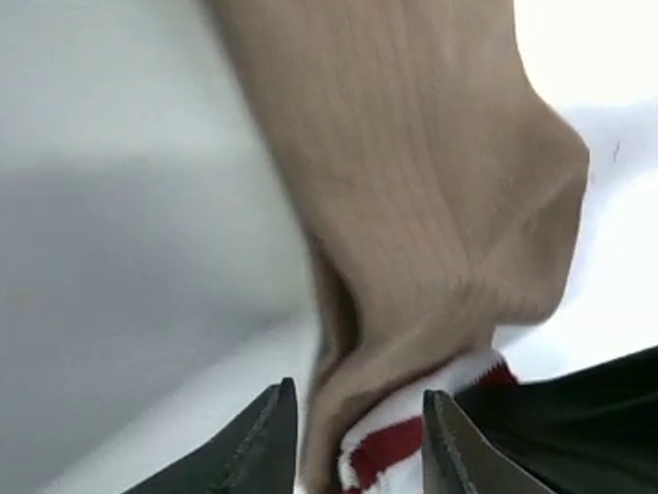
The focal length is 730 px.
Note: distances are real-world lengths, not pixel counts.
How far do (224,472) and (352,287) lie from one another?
0.09m

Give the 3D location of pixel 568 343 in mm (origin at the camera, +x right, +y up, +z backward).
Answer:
(105, -42, -307)

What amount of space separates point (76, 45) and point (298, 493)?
0.14 m

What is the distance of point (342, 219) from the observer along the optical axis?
0.547ft

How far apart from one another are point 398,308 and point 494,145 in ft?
0.16

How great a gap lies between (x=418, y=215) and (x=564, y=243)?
7.1cm

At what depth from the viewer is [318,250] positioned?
0.17 metres

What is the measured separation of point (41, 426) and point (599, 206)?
0.710 ft

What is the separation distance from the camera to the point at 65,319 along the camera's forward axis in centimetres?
13.6

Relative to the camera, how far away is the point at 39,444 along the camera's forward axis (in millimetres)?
142

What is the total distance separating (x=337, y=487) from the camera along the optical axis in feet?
0.66

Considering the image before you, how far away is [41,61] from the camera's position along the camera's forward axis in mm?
118

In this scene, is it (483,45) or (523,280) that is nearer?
(483,45)

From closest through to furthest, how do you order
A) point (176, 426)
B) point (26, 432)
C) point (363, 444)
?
1. point (26, 432)
2. point (176, 426)
3. point (363, 444)

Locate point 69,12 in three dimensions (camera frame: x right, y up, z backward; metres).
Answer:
(-0.040, 0.036, -0.118)

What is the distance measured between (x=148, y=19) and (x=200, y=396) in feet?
0.27

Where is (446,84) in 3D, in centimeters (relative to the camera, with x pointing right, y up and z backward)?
(2.8, 3.8, -17.1)

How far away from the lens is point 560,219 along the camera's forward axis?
0.726 feet

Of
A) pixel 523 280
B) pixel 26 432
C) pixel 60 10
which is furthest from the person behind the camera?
pixel 523 280

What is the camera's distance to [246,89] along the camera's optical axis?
145 millimetres

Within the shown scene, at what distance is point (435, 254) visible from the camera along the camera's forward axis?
0.18 m

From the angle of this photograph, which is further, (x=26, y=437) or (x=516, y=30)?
(x=516, y=30)

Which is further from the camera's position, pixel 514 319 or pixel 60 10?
pixel 514 319
